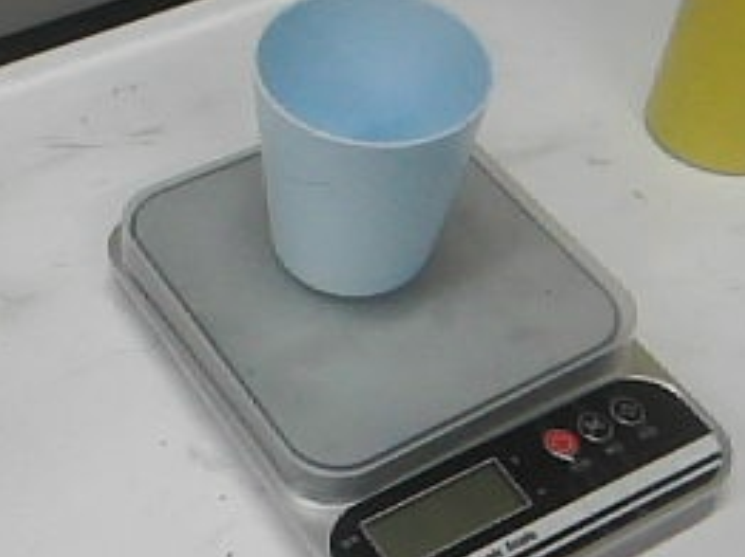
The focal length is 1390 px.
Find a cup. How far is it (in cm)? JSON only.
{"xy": [371, 78], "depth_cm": 46.9}
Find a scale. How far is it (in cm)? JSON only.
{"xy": [462, 430], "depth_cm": 45.3}
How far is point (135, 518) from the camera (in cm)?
46.4
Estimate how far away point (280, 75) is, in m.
0.45
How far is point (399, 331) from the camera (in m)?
0.47
